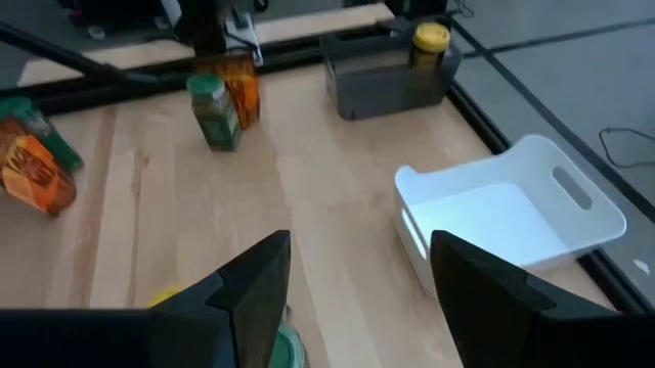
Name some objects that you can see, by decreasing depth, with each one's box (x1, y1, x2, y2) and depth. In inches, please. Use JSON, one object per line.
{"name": "gray plastic bin", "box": [320, 26, 462, 121], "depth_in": 18.1}
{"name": "yellow lid jar", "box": [409, 22, 450, 68], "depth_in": 17.9}
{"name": "green lid jar", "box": [186, 74, 242, 150], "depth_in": 16.8}
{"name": "white plastic basket", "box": [394, 135, 626, 297], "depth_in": 16.2}
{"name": "green lid jar", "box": [0, 97, 84, 173], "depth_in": 15.5}
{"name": "orange spice bottle", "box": [0, 131, 77, 217], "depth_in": 15.4}

